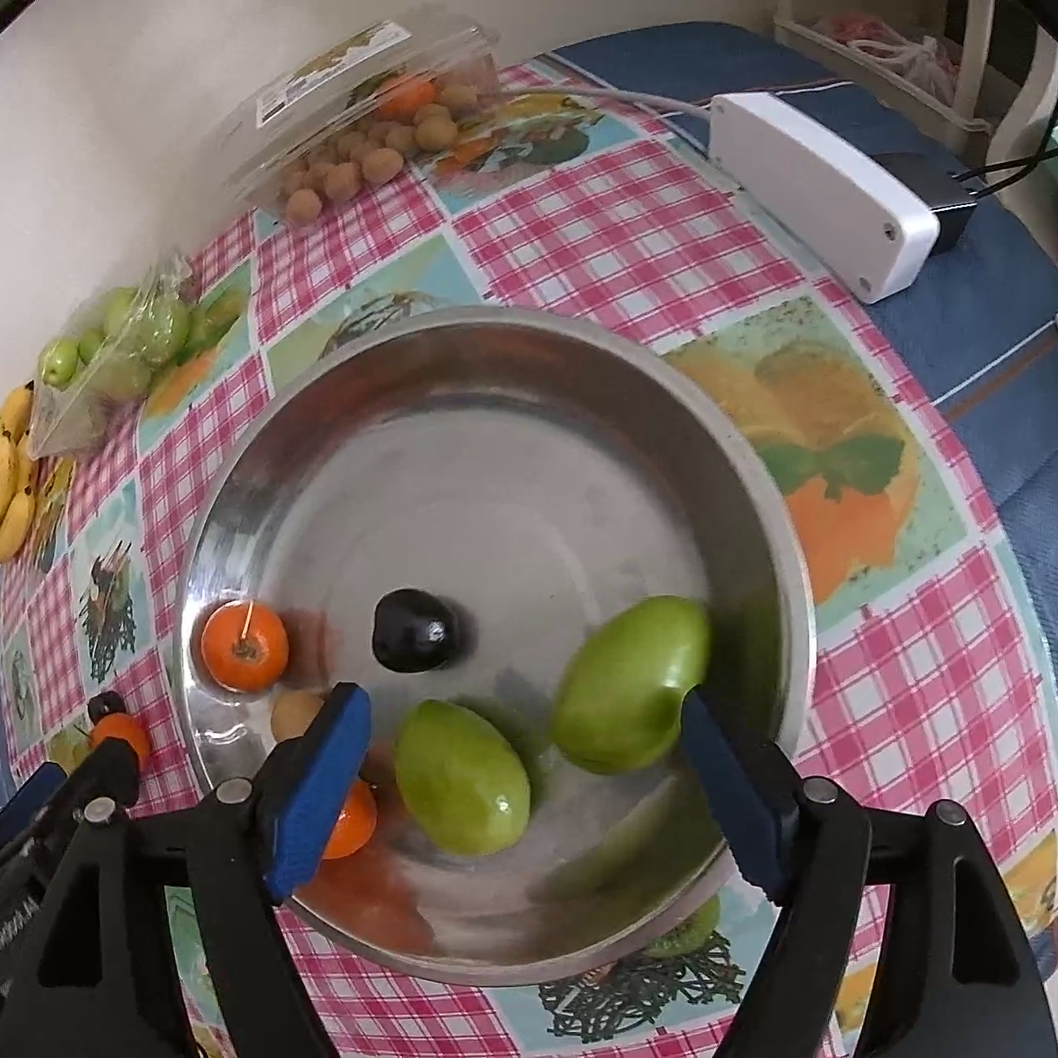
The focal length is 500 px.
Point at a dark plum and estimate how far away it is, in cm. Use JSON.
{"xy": [414, 629], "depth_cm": 15.8}
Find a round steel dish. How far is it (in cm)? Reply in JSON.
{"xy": [789, 521], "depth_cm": 12.1}
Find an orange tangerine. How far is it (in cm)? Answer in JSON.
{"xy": [245, 644], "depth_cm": 16.9}
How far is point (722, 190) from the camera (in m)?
0.18
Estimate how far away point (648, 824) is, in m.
0.14
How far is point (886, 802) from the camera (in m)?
0.12
